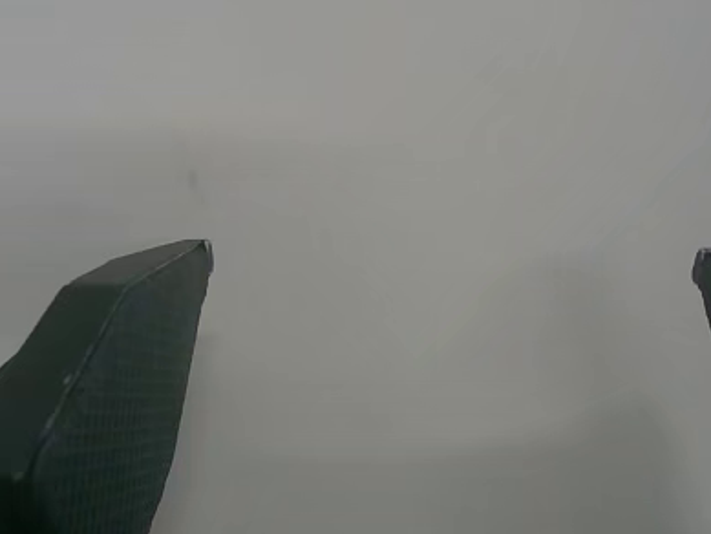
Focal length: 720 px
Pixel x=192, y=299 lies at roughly 9.5 cm from the camera.
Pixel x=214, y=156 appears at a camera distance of 13.9 cm.
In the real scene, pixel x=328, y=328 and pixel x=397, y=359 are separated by 1.2 cm, point to point.
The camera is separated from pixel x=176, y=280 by 8.9 cm.
